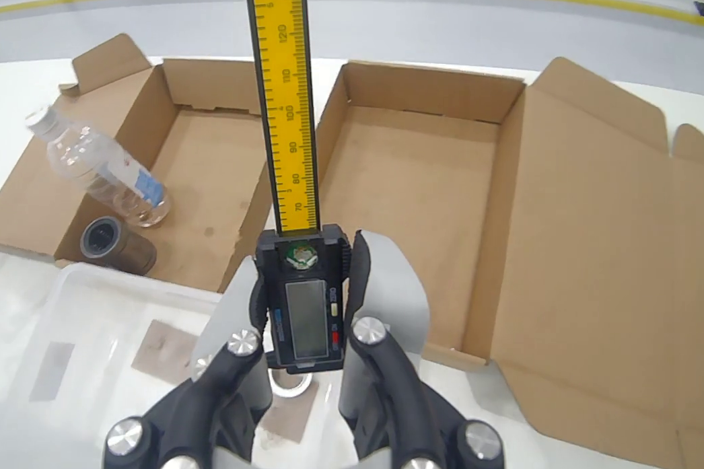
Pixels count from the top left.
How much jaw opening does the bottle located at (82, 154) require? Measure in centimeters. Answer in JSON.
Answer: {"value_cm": 6.0}
